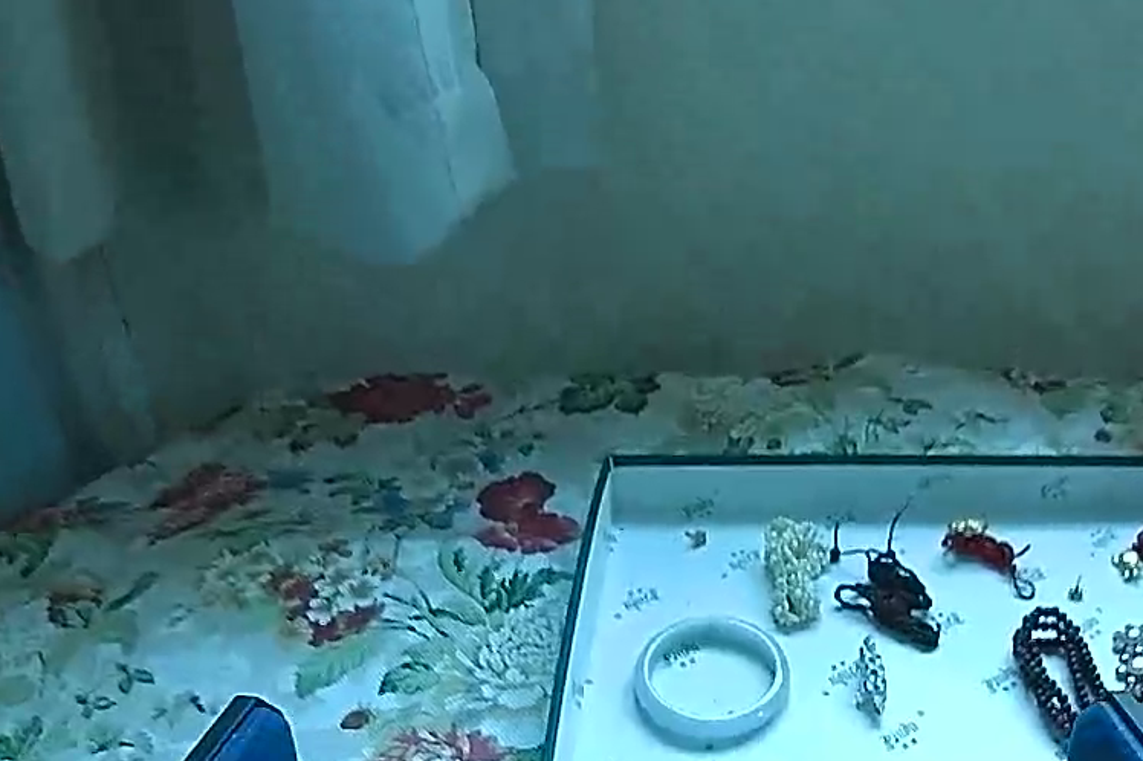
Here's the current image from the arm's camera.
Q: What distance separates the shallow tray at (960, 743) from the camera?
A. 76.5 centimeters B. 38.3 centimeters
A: B
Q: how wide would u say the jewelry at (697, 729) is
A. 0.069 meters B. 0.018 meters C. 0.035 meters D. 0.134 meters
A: A
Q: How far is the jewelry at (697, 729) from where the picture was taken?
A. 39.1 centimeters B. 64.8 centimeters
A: A
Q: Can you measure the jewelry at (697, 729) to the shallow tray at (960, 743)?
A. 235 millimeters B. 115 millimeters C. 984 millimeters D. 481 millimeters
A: B
